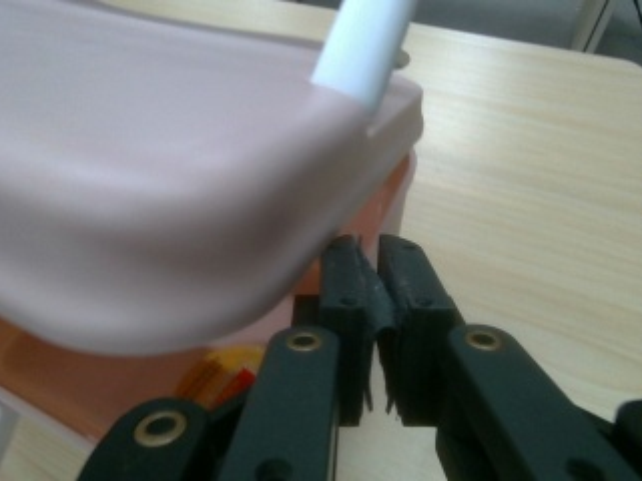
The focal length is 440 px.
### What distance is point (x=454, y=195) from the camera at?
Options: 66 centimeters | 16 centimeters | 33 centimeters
33 centimeters

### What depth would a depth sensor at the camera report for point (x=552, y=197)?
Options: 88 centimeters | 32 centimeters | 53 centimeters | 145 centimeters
32 centimeters

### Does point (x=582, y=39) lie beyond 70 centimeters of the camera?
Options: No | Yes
Yes

